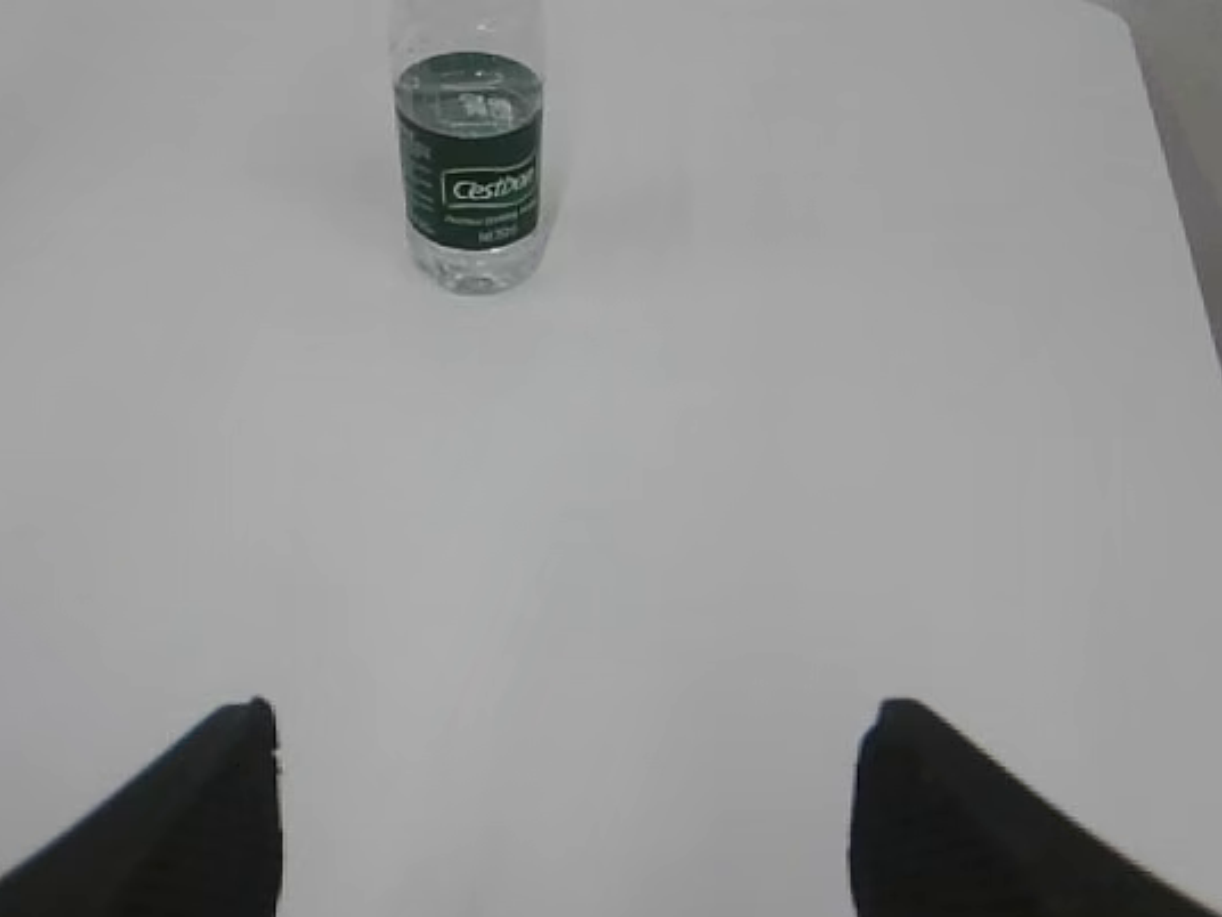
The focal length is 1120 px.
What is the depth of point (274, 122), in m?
0.563
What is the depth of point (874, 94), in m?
0.591
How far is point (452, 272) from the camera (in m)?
0.483
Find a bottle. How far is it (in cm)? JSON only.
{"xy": [470, 160], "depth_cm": 43.6}
